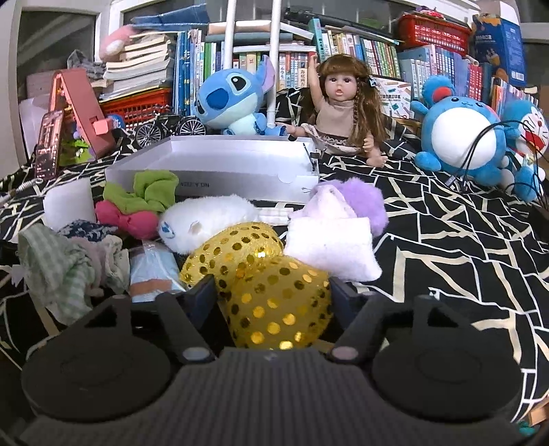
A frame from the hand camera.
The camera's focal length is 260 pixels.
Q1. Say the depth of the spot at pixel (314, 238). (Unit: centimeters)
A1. I'd say 16.7 centimeters.

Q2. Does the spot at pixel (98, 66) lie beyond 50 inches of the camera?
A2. no

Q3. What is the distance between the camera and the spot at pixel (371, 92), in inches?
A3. Somewhere near 17.6 inches.

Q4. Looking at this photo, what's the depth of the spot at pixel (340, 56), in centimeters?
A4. 43.2 centimeters, roughly.

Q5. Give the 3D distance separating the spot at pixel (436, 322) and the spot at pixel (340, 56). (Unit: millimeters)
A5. Just about 522 millimeters.

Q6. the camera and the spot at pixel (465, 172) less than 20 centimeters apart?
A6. no

